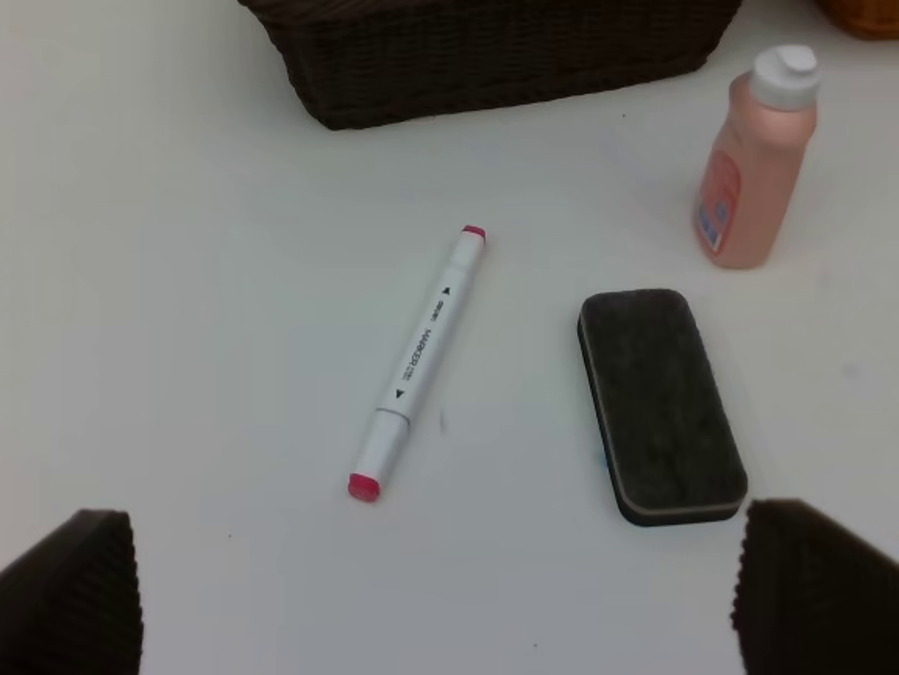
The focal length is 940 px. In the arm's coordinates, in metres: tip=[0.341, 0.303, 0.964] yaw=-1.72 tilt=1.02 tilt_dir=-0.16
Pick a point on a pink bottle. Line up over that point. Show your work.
Pink bottle: pixel (753, 164)
Going straight down, the gripper lands: below the image
Gap right in the image ~ 0.157 m
Gap up in the image ~ 0.253 m
Image right, in the arm's axes = (cos(yaw), sin(yaw)) = (cos(-1.72), sin(-1.72)) = (-0.149, -0.989)
Image up, in the arm's axes = (-sin(yaw), cos(yaw)) = (0.989, -0.149)
Move = gap right * image right + gap up * image up = 0.157 * (-0.149, -0.989) + 0.253 * (0.989, -0.149) = (0.227, -0.193) m
New position = tip + move = (0.341, 0.303) + (0.227, -0.193) = (0.568, 0.110) m
Distance to move = sqrt(0.227**2 + (-0.193)**2) = 0.298 m
Lined up before the move (within 0.02 m)? 0.298 >= 0.02, so no
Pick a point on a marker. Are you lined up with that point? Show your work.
Marker: pixel (415, 361)
Going straight down, the gripper lands: below the image
Gap right in the image ~ 0.005 m
Gap up in the image ~ 0.191 m
Image right, in the arm's axes = (cos(yaw), sin(yaw)) = (cos(-1.72), sin(-1.72)) = (-0.149, -0.989)
Image up, in the arm's axes = (-sin(yaw), cos(yaw)) = (0.989, -0.149)
Move = gap right * image right + gap up * image up = 0.005 * (-0.149, -0.989) + 0.191 * (0.989, -0.149) = (0.188, -0.033) m
New position = tip + move = (0.341, 0.303) + (0.188, -0.033) = (0.529, 0.270) m
Distance to move = sqrt(0.188**2 + (-0.033)**2) = 0.191 m
Lined up (within 0.02 m)? 0.191 >= 0.02, so no
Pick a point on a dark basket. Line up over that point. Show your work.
Dark basket: pixel (492, 10)
Going straight down, the gripper lands: below the image
Gap right in the image ~ 0.045 m
Gap up in the image ~ 0.362 m
Image right, in the arm's axes = (cos(yaw), sin(yaw)) = (cos(-1.72), sin(-1.72)) = (-0.149, -0.989)
Image up, in the arm's axes = (-sin(yaw), cos(yaw)) = (0.989, -0.149)
Move = gap right * image right + gap up * image up = 0.045 * (-0.149, -0.989) + 0.362 * (0.989, -0.149) = (0.351, -0.098) m
New position = tip + move = (0.341, 0.303) + (0.351, -0.098) = (0.692, 0.205) m
Distance to move = sqrt(0.351**2 + (-0.098)**2) = 0.364 m
Lined up before the move (within 0.02 m)? 0.364 >= 0.02, so no
